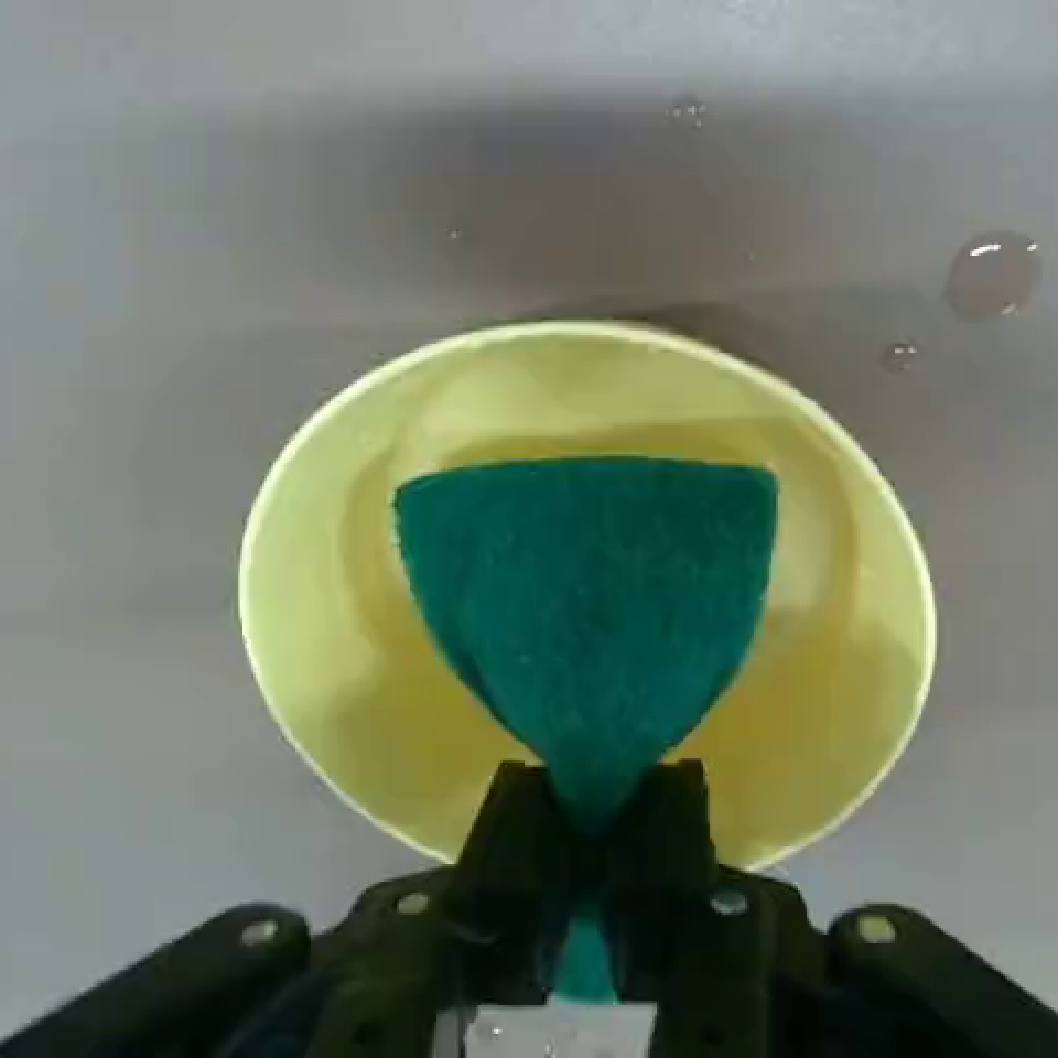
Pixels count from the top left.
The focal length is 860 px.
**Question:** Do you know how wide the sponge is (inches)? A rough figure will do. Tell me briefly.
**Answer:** Around 2 inches across.

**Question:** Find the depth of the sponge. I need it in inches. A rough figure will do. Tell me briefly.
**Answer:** Roughly 5 inches from the viewpoint.

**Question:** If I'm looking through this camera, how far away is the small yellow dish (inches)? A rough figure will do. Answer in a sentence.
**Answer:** Its depth is about 7 inches.

